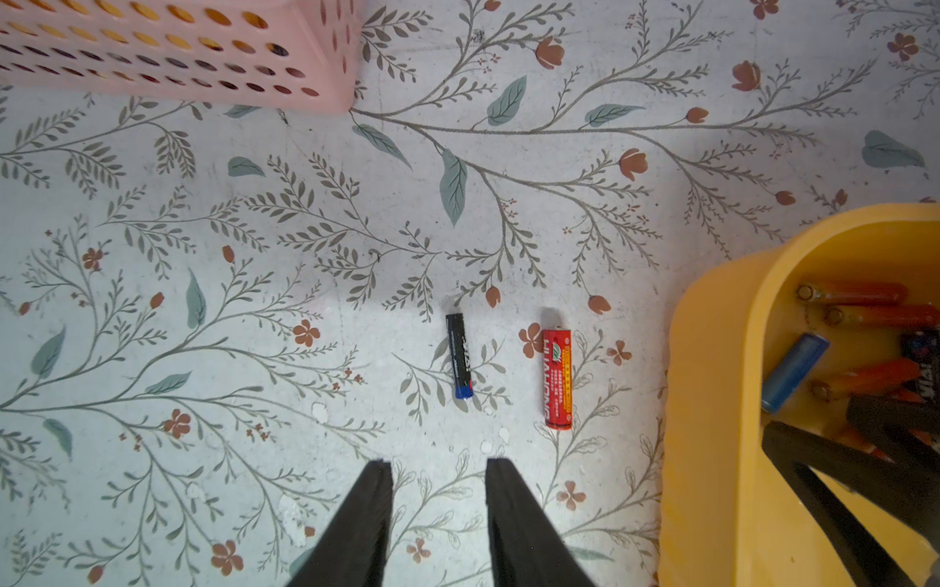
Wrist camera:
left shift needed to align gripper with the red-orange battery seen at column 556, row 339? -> No
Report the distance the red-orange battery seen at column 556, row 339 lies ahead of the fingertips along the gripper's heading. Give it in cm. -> 7.9 cm
